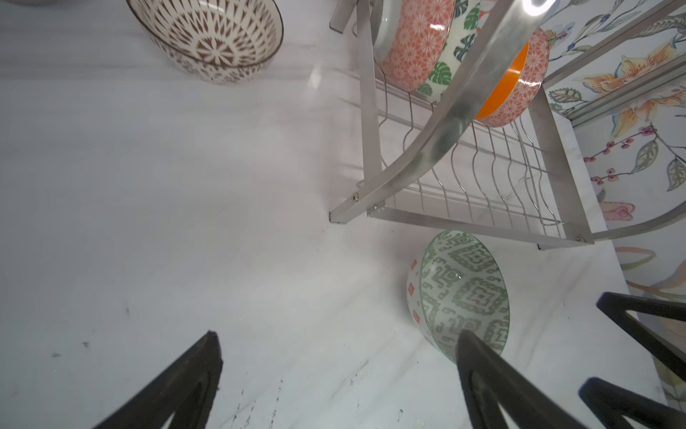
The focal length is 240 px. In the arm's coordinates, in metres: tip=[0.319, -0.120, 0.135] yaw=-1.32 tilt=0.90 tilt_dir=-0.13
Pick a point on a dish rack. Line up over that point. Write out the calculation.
Dish rack: at (430, 137)
Spot straight below the gripper: (273, 323)
Offset right in the image ≈ 0.049 m
Offset up in the image ≈ 0.095 m
Image right, in the arm's axes = (cos(yaw), sin(yaw)) = (cos(-1.32), sin(-1.32)) = (0.248, -0.969)
Image up, in the arm's axes = (-sin(yaw), cos(yaw)) = (0.969, 0.248)
Move = offset right × image right + offset up × image up = 0.049 × (0.248, -0.969) + 0.095 × (0.969, 0.248) = (0.104, -0.024) m
Target = tip + move = (0.319, -0.120) + (0.104, -0.024) = (0.423, -0.144) m
Distance to move = √(0.104² + (-0.024)²) = 0.107 m
Lined up before moving (within 0.02 m)? 0.107 ≥ 0.02, so no
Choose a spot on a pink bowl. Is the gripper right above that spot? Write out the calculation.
Pink bowl: at (425, 21)
Spot straight below the gripper: (273, 323)
Offset right in the image ≈ 0.095 m
Offset up in the image ≈ 0.244 m
Image right, in the arm's axes = (cos(yaw), sin(yaw)) = (cos(-1.32), sin(-1.32)) = (0.248, -0.969)
Image up, in the arm's axes = (-sin(yaw), cos(yaw)) = (0.969, 0.248)
Move = offset right × image right + offset up × image up = 0.095 × (0.248, -0.969) + 0.244 × (0.969, 0.248) = (0.260, -0.032) m
Target = tip + move = (0.319, -0.120) + (0.260, -0.032) = (0.579, -0.152) m
Distance to move = √(0.260² + (-0.032)²) = 0.262 m
Lined up (within 0.02 m)? 0.262 ≥ 0.02, so no
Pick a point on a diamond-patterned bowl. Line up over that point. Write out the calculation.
Diamond-patterned bowl: at (456, 283)
Spot straight below the gripper: (273, 323)
Offset right in the image ≈ 0.205 m
Offset up in the image ≈ 0.034 m
Image right, in the arm's axes = (cos(yaw), sin(yaw)) = (cos(-1.32), sin(-1.32)) = (0.248, -0.969)
Image up, in the arm's axes = (-sin(yaw), cos(yaw)) = (0.969, 0.248)
Move = offset right × image right + offset up × image up = 0.205 × (0.248, -0.969) + 0.034 × (0.969, 0.248) = (0.084, -0.190) m
Target = tip + move = (0.319, -0.120) + (0.084, -0.190) = (0.403, -0.310) m
Distance to move = √(0.084² + (-0.190)²) = 0.208 m
Lined up before moving (within 0.02 m)? 0.208 ≥ 0.02, so no
